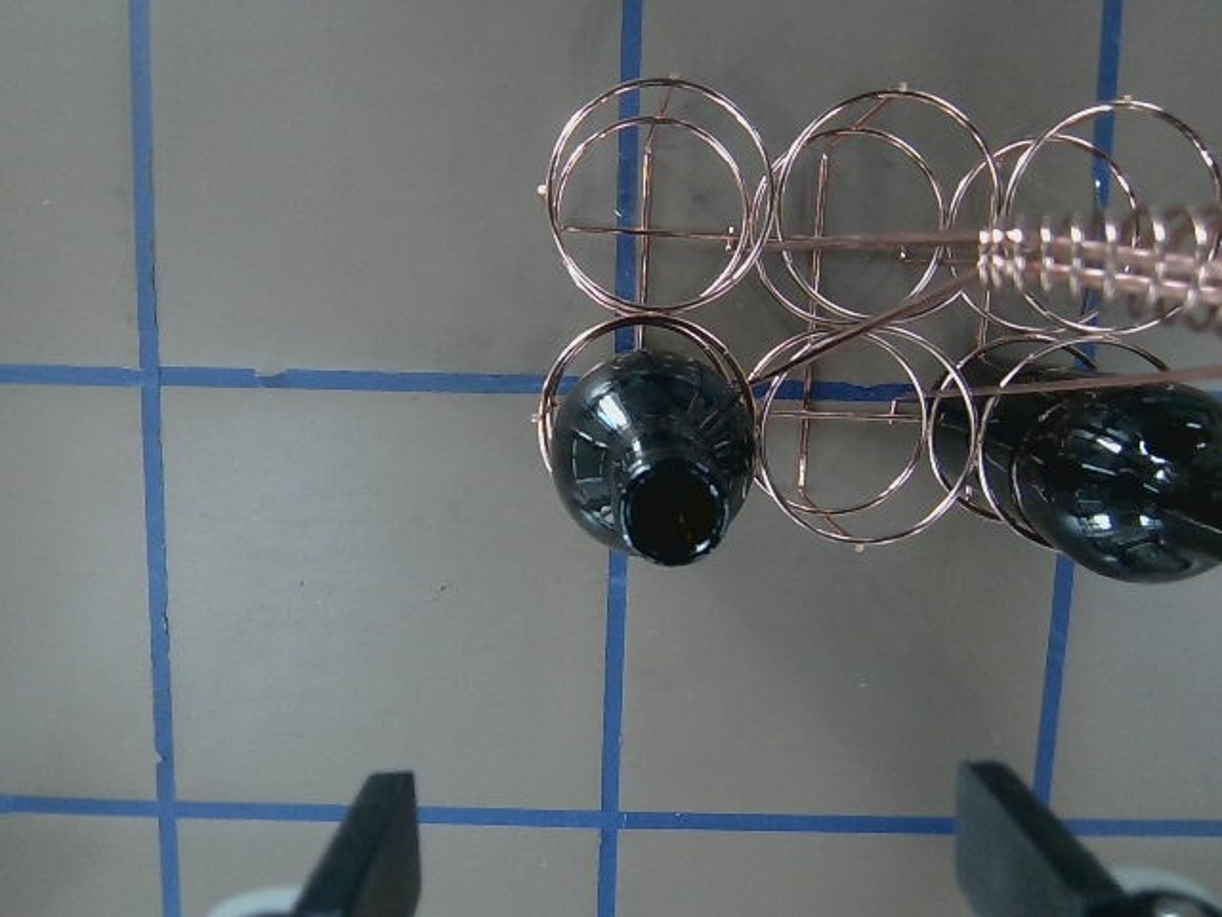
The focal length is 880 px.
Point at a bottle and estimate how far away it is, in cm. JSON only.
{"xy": [652, 457], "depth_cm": 21.0}
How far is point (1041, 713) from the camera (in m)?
0.479
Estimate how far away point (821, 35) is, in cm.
43.2
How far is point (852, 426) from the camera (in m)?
0.457
